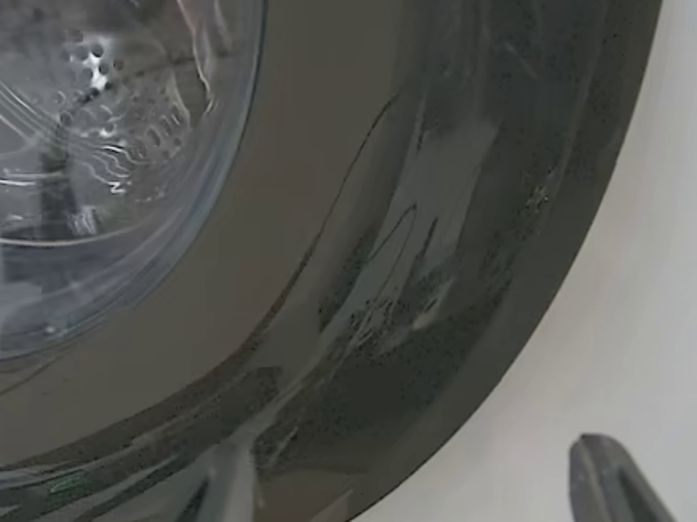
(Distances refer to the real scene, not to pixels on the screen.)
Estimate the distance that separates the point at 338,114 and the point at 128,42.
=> 0.093 metres.
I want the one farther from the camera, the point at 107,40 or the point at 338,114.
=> The point at 107,40.
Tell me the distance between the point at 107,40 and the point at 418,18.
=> 0.122 metres.
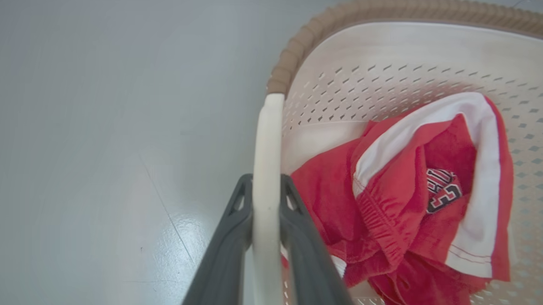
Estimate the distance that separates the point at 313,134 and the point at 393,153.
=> 0.073 metres.
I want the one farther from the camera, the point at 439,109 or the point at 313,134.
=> The point at 313,134.
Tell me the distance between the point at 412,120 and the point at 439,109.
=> 0.022 metres.
